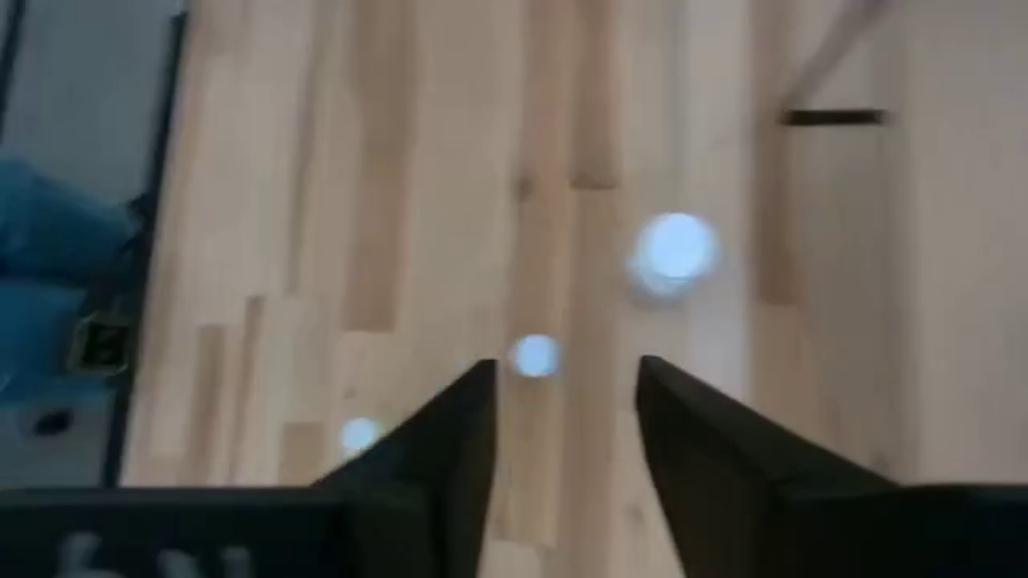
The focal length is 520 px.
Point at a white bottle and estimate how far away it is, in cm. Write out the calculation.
Pixel: (675, 254)
Opposite edges: (662, 297), (688, 214)
Apparent span = √((688 − 662)² + (297 − 214)²) = 87 px
Actual span ≈ 5.4 cm
Depth = focal length × actual span ÷ apparent span = 520 × 5.4 ÷ 87 = 32.3 cm
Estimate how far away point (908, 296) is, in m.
0.355
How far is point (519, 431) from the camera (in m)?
0.385
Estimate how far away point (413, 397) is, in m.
0.402
